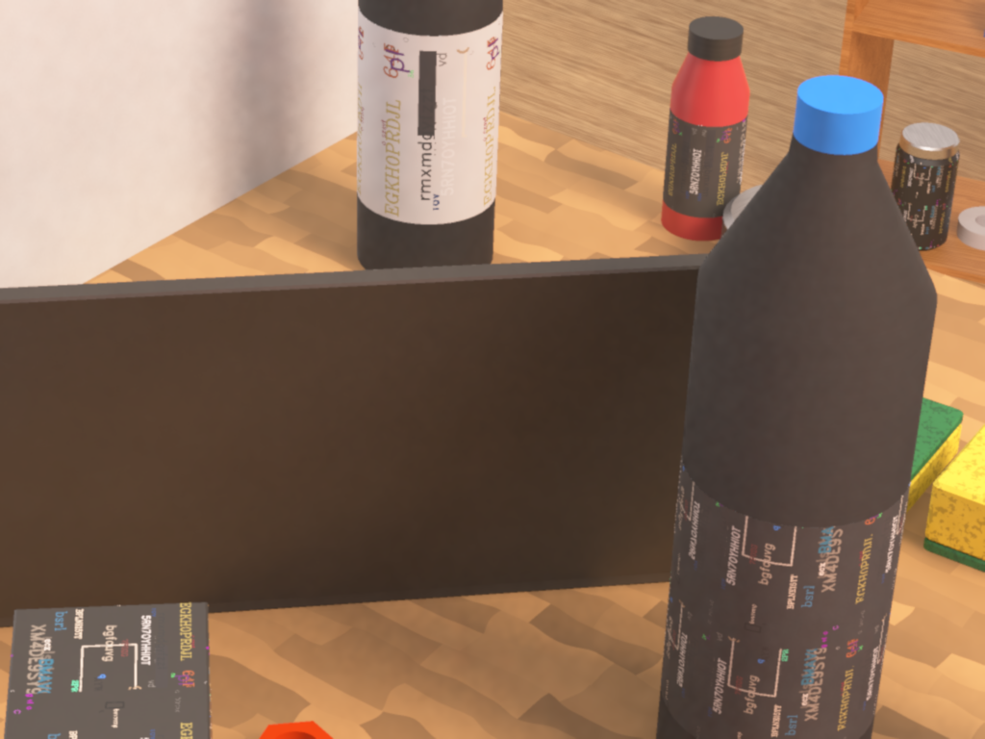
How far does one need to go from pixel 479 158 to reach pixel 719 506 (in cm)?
43.8

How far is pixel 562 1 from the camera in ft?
11.196

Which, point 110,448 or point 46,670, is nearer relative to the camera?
point 46,670

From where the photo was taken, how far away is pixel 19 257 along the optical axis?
1310mm

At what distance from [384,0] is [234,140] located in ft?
0.580

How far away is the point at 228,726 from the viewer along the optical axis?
106.0cm

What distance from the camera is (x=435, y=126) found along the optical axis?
1314 mm

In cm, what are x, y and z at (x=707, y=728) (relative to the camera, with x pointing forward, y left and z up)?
(99.6, -8.5, -14.2)

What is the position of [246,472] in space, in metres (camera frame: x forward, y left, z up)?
(1.047, 0.102, -0.043)

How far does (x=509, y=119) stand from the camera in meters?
1.539

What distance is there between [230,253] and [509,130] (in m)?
0.221

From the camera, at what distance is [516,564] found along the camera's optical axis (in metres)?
1.126

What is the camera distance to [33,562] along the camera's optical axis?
107.5cm

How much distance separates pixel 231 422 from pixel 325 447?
44mm

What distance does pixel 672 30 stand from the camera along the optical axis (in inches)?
131.78

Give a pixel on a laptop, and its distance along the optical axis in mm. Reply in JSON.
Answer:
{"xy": [342, 434], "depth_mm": 1036}

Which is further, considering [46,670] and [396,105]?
[396,105]

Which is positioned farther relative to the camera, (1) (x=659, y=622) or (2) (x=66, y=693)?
(1) (x=659, y=622)
